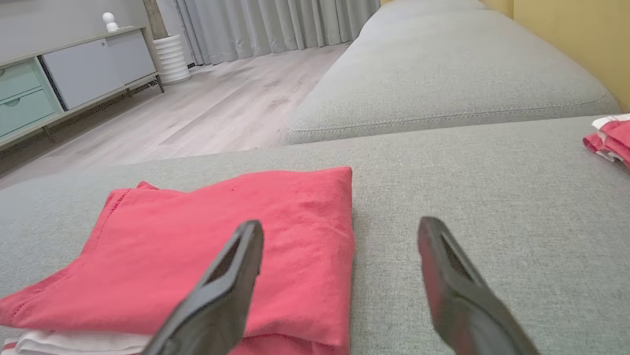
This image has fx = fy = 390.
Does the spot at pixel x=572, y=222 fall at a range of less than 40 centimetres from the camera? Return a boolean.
True
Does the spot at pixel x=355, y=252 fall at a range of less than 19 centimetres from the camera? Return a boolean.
False
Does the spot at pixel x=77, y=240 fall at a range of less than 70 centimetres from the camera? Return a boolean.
True
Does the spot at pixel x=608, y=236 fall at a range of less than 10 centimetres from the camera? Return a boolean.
False
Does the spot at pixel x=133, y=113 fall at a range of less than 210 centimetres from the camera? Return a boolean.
False
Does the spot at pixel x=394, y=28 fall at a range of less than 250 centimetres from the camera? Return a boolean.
True
